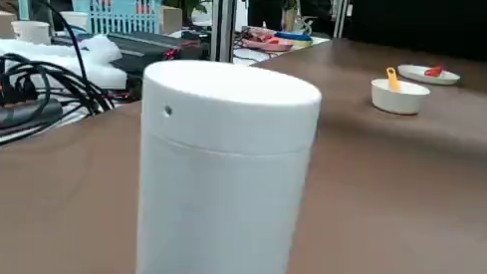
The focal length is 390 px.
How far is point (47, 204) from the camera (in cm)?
36.2
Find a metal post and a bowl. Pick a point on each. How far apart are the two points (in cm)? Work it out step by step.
Metal post: pixel (223, 23), depth ~ 83.1 cm
Bowl: pixel (406, 102), depth ~ 75.6 cm
Gap in the image plane ~ 41.1 cm
Depth gap = 83.1 - 75.6 = 7.5 cm
Total distance = sqrt(gap in the image plane**2 + depth gap**2) = sqrt(41.1**2 + 7.5**2) = 41.8 cm
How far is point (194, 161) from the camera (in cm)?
11.4
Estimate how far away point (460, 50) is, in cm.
170.9
